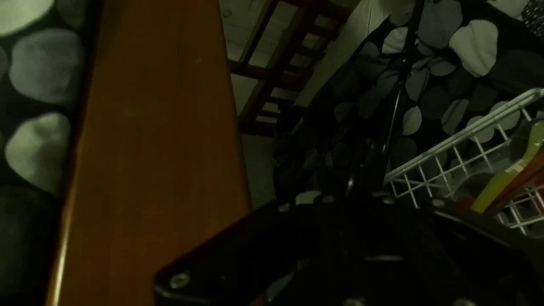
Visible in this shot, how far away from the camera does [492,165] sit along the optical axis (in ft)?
1.08

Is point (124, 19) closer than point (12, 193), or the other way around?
point (12, 193)

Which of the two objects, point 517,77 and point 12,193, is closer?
point 12,193

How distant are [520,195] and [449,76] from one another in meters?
0.54

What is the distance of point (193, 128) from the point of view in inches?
7.50

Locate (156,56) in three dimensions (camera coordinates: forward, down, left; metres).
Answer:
(0.209, -0.066, 0.079)

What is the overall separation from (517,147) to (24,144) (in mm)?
386

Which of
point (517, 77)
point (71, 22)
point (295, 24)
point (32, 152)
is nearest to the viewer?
point (32, 152)

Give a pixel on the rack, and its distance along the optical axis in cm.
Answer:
(463,134), 36.7 cm

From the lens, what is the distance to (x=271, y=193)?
148.5 centimetres

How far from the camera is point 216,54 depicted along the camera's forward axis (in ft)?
0.78

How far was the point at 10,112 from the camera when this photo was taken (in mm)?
146

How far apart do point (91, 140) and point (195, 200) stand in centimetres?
6.0

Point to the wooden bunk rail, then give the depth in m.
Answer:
[162, 148], 0.173 m

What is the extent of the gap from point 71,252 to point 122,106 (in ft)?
0.27

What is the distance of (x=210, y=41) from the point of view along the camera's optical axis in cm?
24.4

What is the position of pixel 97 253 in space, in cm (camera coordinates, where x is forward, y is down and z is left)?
(13.4, 4.2, 7.6)

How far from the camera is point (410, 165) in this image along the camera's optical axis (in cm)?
42.8

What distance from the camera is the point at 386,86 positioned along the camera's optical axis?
2.830 ft
